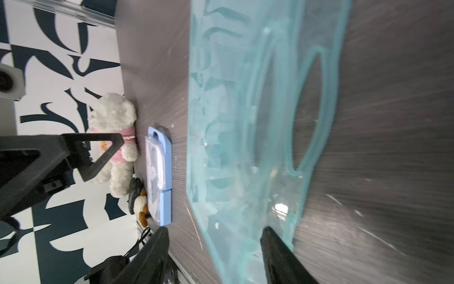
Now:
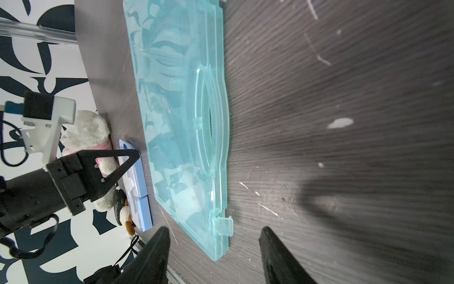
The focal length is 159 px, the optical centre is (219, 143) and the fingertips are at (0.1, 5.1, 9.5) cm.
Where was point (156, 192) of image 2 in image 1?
[188, 188]
